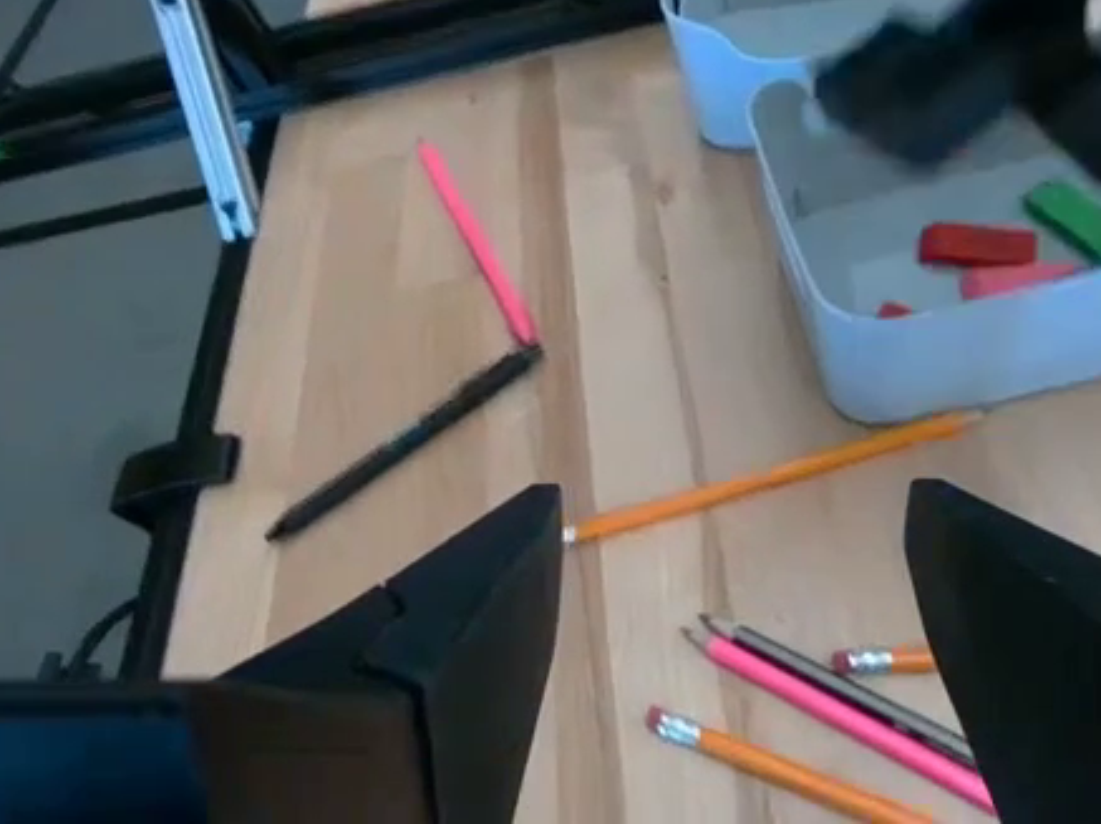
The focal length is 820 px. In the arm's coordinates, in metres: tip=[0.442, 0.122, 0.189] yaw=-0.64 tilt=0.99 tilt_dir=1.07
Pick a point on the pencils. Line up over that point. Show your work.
Pencils: pixel (815, 704)
Going straight down, the gripper lands at: (812, 768)
Gap right in the image ~ 0.003 m
Gap up in the image ~ 0.020 m
Image right, in the arm's axes = (cos(yaw), sin(yaw)) = (cos(-0.64), sin(-0.64)) = (0.802, -0.597)
Image up, in the arm's axes = (-sin(yaw), cos(yaw)) = (0.597, 0.802)
Move = gap right * image right + gap up * image up = 0.003 * (0.802, -0.597) + 0.020 * (0.597, 0.802) = (0.014, 0.014) m
New position = tip + move = (0.442, 0.122) + (0.014, 0.014) = (0.456, 0.136) m
Distance to move = sqrt(0.014**2 + 0.014**2) = 0.01980 m
Lined up to begin with (within 0.02 m)? 0.01980 < 0.02, so yes
